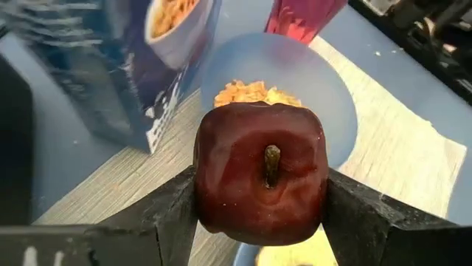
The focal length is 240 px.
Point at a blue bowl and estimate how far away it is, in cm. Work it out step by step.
Pixel: (261, 56)
Opposite edges: (210, 59), (356, 122)
Span in pixels = √((356 - 210)² + (122 - 59)²) = 159 px
True span ≈ 17.2 cm
Depth = focal length · true span / span in pixels = 240 · 17.2 / 159 = 26.0 cm
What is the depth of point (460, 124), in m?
0.42
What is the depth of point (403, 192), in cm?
32.7
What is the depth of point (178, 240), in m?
0.07
